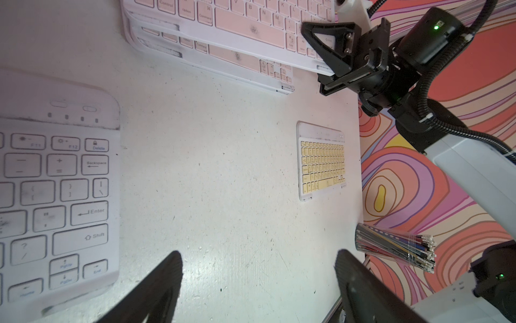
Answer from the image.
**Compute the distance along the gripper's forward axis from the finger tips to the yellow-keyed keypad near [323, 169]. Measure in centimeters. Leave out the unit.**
30.5

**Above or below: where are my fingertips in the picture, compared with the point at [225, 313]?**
above

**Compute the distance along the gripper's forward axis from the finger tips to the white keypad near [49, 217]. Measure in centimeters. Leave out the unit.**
3.2

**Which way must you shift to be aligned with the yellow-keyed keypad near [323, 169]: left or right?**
right

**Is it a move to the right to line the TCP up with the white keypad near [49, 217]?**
no

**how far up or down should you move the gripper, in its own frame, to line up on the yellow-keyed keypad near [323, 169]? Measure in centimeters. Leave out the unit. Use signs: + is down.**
12.5

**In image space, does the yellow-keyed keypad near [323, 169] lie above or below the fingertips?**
above

